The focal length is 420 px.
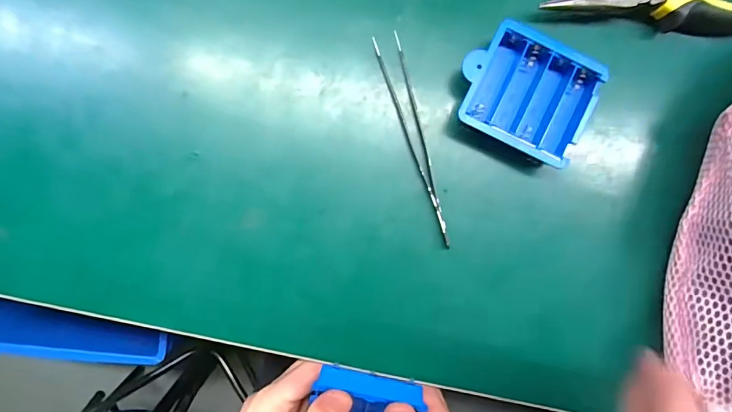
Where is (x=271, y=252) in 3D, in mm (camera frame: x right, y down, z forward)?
(-58, 29, 259)

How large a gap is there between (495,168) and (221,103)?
174mm

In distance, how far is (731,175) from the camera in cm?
22.3

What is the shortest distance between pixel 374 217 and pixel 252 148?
3.39 inches

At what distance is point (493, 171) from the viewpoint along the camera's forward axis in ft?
0.861

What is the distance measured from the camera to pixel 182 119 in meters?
0.257

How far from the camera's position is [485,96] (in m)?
0.252

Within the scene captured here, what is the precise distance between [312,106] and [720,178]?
23.3cm

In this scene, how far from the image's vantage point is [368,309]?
25.9cm

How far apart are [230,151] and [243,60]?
2.24 inches

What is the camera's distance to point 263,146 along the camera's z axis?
0.260m

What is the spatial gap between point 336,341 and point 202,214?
11.4 centimetres

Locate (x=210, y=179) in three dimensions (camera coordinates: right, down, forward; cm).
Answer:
(-9.6, -1.6, 25.9)

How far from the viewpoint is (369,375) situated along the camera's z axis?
261 millimetres

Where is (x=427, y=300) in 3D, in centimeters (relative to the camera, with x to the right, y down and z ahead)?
(3.8, 5.8, 25.9)

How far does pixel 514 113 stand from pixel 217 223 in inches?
7.60

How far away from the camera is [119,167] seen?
0.837 feet

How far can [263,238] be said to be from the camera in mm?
259
